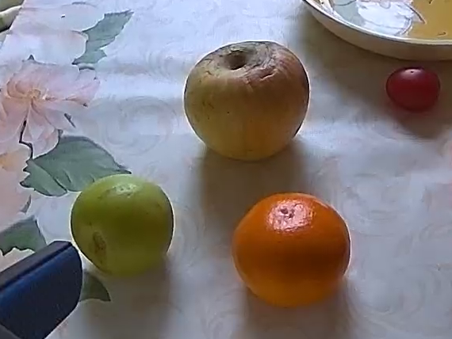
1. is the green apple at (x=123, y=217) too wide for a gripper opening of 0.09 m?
No.
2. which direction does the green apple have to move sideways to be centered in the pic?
right
